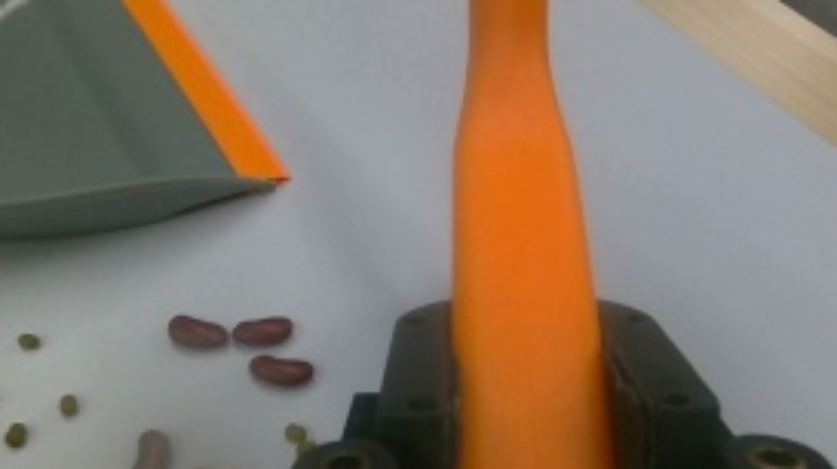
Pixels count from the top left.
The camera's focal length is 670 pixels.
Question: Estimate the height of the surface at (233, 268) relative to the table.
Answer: It's 0 mm up.

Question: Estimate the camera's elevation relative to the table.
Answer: It's 161 mm up.

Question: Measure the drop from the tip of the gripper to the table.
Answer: The drop is 65 mm.

